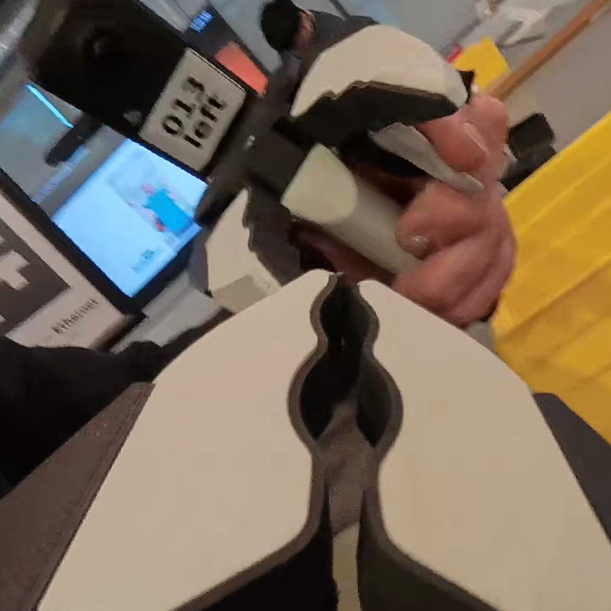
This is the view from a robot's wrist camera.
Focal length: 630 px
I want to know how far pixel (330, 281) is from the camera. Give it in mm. 121 millimeters
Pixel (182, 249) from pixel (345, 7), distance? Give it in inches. 87 inches
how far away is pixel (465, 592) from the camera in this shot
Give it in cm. 6 centimeters
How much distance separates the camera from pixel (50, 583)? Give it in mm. 67 millimeters
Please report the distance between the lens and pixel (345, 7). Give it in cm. 469 centimeters
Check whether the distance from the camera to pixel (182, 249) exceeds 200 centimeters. yes
